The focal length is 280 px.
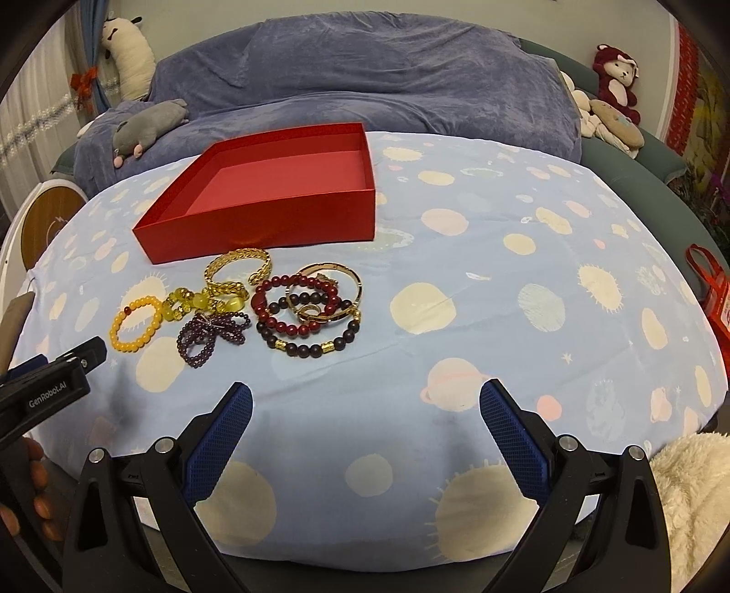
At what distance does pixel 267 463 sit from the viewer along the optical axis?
132 millimetres

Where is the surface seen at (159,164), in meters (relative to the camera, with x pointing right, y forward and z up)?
(-0.796, 0.768, 0.549)

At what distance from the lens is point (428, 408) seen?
153 mm

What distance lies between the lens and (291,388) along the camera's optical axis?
0.530 feet

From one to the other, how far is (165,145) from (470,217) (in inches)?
45.70

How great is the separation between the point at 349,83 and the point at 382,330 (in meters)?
1.258

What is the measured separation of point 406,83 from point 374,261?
1.201 meters

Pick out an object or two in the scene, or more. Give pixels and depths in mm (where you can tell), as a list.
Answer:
- gold bangle (338, 283)
- box (274, 226): 225 mm
- cloth (479, 319): 191 mm

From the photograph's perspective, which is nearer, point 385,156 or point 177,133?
point 385,156

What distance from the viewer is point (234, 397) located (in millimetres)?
97

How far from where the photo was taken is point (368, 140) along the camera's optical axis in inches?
17.00

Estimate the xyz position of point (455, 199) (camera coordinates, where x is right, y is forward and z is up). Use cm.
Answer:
(10.3, 29.8, 12.5)

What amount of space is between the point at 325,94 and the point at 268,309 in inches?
45.58

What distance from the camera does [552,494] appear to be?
0.149 feet

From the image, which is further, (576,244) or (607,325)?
(576,244)

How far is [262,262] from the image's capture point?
23.3cm

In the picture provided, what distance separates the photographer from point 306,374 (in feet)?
0.551

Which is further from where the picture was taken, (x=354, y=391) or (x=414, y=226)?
(x=414, y=226)
